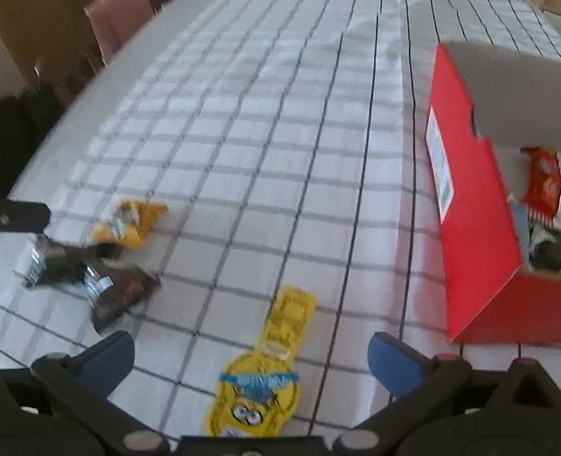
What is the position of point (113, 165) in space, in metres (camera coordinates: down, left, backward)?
(-0.070, 0.181, -0.369)

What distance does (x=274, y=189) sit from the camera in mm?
321

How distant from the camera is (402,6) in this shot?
1.673 ft

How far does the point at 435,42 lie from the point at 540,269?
0.377 meters

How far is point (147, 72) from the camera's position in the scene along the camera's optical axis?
47.7 centimetres

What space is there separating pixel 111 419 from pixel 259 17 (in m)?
0.623

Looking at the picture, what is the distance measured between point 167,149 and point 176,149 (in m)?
0.011

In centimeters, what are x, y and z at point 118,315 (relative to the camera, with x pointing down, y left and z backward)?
(6.7, 12.4, -25.7)

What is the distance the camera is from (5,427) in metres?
0.045

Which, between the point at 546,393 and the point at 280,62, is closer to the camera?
the point at 546,393

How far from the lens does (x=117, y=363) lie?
104 millimetres

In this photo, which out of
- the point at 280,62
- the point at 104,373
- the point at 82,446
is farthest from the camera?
the point at 280,62

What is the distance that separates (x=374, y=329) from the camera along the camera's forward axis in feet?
0.791

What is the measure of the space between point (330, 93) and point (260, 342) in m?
0.285

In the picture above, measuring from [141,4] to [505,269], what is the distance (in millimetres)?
911

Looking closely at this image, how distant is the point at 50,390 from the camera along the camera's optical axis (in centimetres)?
6.2

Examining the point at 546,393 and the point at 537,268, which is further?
the point at 537,268

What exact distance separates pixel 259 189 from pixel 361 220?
9.3 cm

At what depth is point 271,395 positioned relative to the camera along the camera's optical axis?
213 mm

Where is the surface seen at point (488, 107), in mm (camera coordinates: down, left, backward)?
(-114, -195, -292)

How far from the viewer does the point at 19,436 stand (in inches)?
1.73

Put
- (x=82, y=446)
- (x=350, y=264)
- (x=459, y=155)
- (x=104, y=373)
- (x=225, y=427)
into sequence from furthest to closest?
(x=350, y=264) > (x=459, y=155) > (x=225, y=427) > (x=104, y=373) > (x=82, y=446)

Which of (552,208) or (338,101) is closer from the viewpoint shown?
(552,208)
